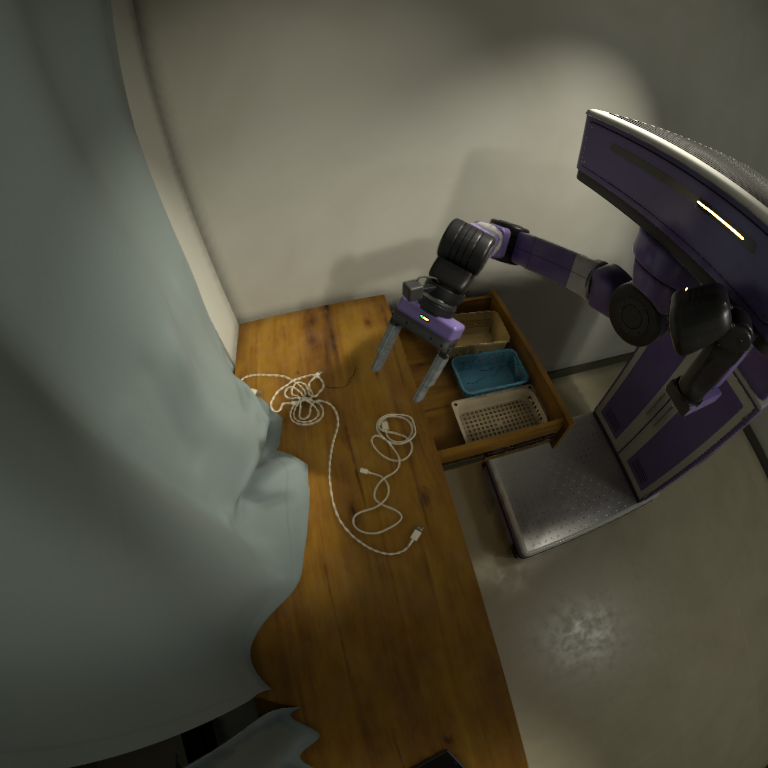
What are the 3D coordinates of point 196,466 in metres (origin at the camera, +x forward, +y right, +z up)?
(0.565, -0.338, -0.149)

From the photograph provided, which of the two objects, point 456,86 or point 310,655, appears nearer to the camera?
point 310,655

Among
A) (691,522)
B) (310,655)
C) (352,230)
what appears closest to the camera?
(310,655)

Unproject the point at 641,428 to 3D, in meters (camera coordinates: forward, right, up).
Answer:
(1.137, 1.020, -0.176)

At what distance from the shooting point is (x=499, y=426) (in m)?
1.00

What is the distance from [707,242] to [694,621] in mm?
1822

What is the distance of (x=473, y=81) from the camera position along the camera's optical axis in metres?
0.64

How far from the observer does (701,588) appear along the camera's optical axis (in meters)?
1.03

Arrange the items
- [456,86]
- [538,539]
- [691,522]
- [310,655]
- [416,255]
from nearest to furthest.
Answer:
[310,655], [456,86], [416,255], [538,539], [691,522]

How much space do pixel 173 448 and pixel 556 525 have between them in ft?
4.30

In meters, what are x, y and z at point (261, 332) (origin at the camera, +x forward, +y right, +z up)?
(1.078, -0.392, 0.165)

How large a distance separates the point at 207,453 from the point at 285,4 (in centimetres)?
95.7

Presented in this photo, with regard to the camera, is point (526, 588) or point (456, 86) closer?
point (456, 86)

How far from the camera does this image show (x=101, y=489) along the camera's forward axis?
24.9cm

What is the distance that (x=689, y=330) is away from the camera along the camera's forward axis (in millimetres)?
279

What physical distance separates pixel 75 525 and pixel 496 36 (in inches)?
45.07

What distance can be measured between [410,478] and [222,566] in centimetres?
45.1

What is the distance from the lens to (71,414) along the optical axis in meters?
0.28

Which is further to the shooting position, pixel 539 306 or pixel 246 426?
pixel 539 306

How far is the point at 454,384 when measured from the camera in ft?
3.60

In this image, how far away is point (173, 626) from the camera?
29.8 centimetres

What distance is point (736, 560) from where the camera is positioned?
105.5 cm

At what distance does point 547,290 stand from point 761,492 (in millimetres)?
2026
